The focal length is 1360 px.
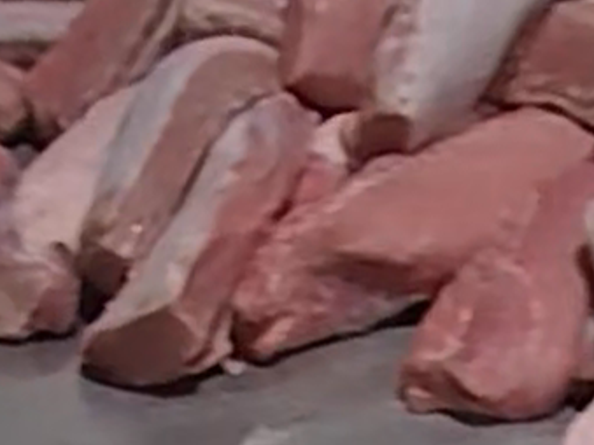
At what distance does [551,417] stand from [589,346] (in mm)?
63

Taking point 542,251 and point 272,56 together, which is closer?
point 542,251

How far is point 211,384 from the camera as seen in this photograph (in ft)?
3.576

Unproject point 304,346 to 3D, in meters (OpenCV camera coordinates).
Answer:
(0.006, 0.101, 1.113)

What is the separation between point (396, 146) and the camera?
4.023 ft

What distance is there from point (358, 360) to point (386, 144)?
21.2 cm

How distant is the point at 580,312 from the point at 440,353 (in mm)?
127

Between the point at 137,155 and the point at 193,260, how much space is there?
17.4cm

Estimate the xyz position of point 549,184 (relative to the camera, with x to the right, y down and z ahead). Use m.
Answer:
(0.223, -0.033, 1.208)

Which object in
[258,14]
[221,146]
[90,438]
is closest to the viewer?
[90,438]

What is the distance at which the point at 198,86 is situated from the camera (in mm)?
1241

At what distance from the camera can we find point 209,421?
3.445ft

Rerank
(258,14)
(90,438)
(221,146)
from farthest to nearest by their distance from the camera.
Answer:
(258,14) → (221,146) → (90,438)

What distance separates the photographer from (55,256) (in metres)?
1.151

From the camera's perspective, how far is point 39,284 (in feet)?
3.703

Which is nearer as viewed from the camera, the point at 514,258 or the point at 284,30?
the point at 514,258

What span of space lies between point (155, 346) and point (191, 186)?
0.538 feet

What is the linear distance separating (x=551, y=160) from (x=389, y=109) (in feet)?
0.580

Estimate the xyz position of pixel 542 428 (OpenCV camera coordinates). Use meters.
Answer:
(0.181, 0.152, 1.014)

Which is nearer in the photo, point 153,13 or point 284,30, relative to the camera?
point 284,30

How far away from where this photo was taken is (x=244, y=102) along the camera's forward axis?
123.6cm

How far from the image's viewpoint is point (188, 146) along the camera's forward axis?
122.2cm

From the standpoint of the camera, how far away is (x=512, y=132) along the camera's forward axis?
1328mm
